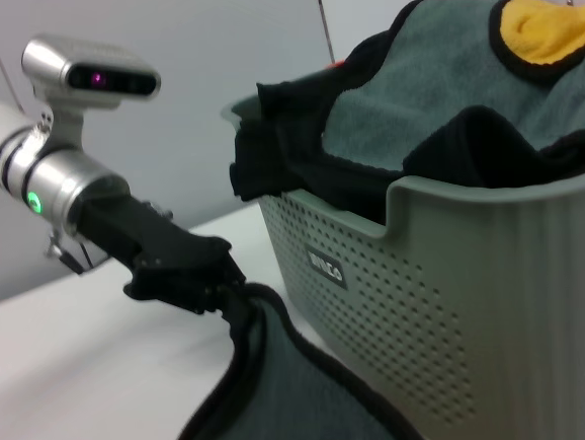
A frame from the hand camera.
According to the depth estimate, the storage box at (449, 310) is 12.2 in from the camera.
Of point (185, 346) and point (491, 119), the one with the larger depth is point (185, 346).
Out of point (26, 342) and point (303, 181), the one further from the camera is point (26, 342).
